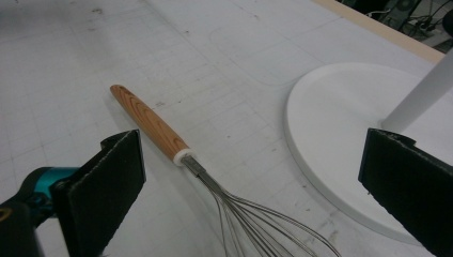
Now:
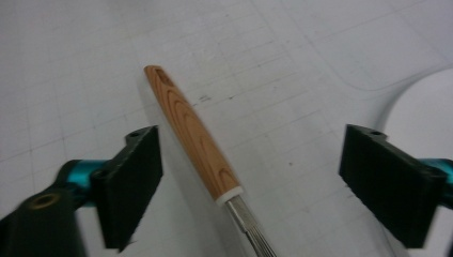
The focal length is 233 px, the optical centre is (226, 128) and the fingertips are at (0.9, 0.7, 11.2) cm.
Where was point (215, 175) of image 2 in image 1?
[171, 142]
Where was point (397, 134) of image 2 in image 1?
[296, 106]
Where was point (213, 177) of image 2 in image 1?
[169, 143]
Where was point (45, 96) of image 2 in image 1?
[24, 119]
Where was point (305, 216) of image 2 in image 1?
[243, 168]
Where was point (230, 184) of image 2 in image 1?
[182, 146]
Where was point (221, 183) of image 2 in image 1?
[176, 146]
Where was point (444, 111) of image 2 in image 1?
[323, 90]
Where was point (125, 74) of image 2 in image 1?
[94, 96]
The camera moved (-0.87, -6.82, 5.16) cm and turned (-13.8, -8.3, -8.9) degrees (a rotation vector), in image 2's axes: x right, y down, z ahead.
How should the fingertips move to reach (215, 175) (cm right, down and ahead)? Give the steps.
Same point in image 1: (171, 142)
Lens distortion: small
With the camera's turn undone = (171, 142) rotated by (13.8, 8.3, 8.9) degrees = (208, 80)
Shift in y = 80 - 175 = -95 px
Pixels from centre = 80 - 128 = -48 px
Depth = (focal length * move down - pixels from centre * move ahead) / shift = (233 * (-6.82) - (-48) * 5.16) / (-95) = (-1589.06 - (-247.68)) / (-95) = -1341.38 / (-95) = 14.1 cm
Right of the camera = (x - centre x) * depth / focal length = (215 - 226) * 14.1 / 233 = -0.7 cm
Down from the camera = (y - centre y) * depth / focal length = (175 - 128) * 14.1 / 233 = 2.8 cm
From the fingertips = (right, down, depth) - fingertips = (-0.7, 2.8, 14.1) - (0.9, 0.7, 11.2) = (-1.6, 2.1, 2.9) cm
Between the fingers? no
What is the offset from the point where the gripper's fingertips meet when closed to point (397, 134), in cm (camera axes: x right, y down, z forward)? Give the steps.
Same point in image 1: (296, 106)
Lens distortion: small
With the camera's turn undone = (296, 106) rotated by (13.8, 8.3, 8.9) degrees = (347, 59)
Shift in y = 59 - 134 = -75 px
Pixels from centre = 59 - 128 = -69 px
Depth = (focal length * move down - pixels from centre * move ahead) / shift = (233 * (-6.82) - (-69) * 5.16) / (-75) = (-1589.06 - (-356.04)) / (-75) = -1233.02 / (-75) = 16.4 cm
Right of the camera: about 12.2 cm
Down from the camera: about 0.4 cm
From the fingertips = (right, down, depth) - fingertips = (12.2, 0.4, 16.4) - (0.9, 0.7, 11.2) = (11.3, -0.3, 5.2) cm
Between the fingers? no
